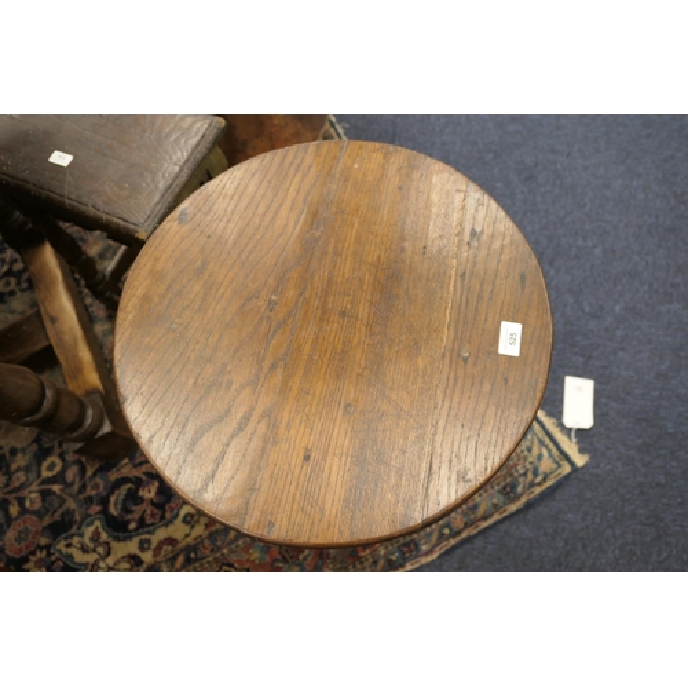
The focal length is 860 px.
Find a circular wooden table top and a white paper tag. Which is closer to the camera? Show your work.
Circular wooden table top: at (333, 344), depth ≈ 88.4 cm
White paper tag: at (578, 402), depth ≈ 121.6 cm
Depths: 88.4 < 121.6
Answer: circular wooden table top
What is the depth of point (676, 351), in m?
1.24
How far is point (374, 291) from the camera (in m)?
0.90
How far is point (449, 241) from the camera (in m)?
0.92
